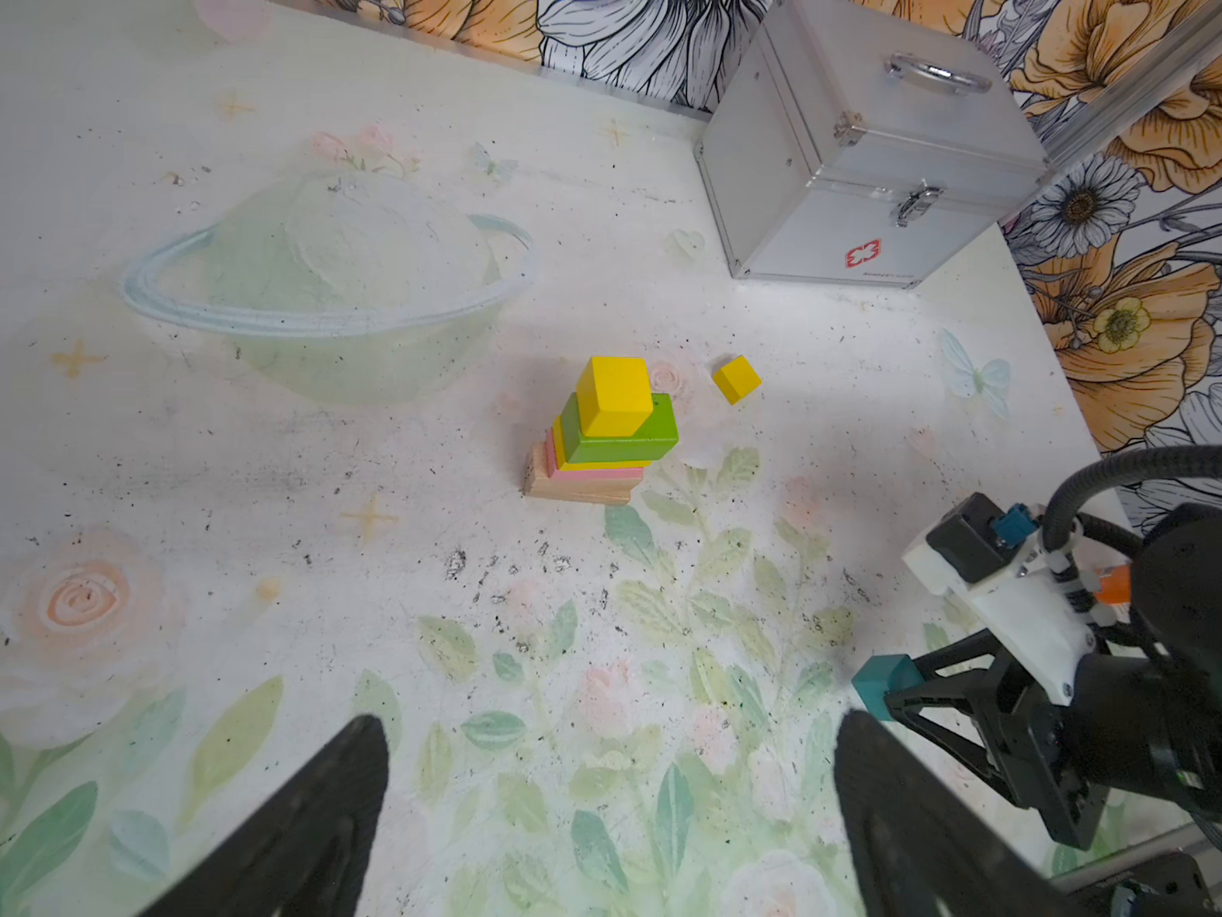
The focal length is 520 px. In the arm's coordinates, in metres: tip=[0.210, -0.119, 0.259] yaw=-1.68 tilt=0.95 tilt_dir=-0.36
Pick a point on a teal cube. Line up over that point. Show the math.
Teal cube: at (876, 682)
Spot straight below the gripper: (469, 726)
Offset right in the image ≈ 0.256 m
Offset up in the image ≈ 0.023 m
Image right, in the arm's axes = (cos(yaw), sin(yaw)) = (cos(-1.68), sin(-1.68)) = (-0.109, -0.994)
Image up, in the arm's axes = (-sin(yaw), cos(yaw)) = (0.994, -0.109)
Move = offset right × image right + offset up × image up = 0.256 × (-0.109, -0.994) + 0.023 × (0.994, -0.109) = (-0.005, -0.257) m
Target = tip + move = (0.210, -0.119) + (-0.005, -0.257) = (0.205, -0.376) m
Length of the move = √((-0.005)² + (-0.257)²) = 0.257 m
Already lined up (within 0.02 m)? 0.257 ≥ 0.02, so no
